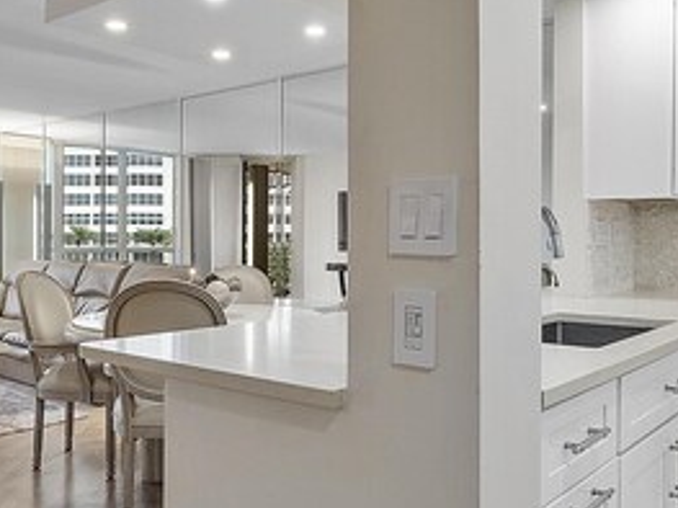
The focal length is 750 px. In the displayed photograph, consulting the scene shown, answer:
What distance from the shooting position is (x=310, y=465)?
1.33 m

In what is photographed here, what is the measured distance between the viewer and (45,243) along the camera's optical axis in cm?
807

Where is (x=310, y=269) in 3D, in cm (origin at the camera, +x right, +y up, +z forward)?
(-21, -11, 539)

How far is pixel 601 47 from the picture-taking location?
3.34 m

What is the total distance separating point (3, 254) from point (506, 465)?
8.19m

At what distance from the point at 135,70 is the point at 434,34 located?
15.0 feet

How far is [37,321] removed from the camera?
3733mm

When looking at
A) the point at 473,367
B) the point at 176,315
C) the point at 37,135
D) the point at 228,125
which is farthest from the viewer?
the point at 37,135

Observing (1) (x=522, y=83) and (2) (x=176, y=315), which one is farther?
(2) (x=176, y=315)

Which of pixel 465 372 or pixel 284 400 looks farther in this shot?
pixel 284 400

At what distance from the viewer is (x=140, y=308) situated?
116 inches

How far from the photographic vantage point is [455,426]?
44.0 inches

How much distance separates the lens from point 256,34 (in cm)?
413

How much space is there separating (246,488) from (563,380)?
64cm

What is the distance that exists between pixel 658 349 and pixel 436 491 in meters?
0.92

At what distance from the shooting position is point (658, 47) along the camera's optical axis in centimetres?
318

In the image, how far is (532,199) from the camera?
1.23m

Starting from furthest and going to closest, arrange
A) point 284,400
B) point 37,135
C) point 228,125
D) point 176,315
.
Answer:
point 37,135 > point 228,125 > point 176,315 > point 284,400

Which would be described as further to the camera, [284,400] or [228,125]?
[228,125]

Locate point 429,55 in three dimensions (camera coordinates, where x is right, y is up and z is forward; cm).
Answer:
(13, 30, 113)

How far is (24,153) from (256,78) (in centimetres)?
432

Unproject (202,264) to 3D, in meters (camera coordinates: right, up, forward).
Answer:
(-1.15, -0.08, 6.22)

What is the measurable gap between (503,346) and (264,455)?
54cm
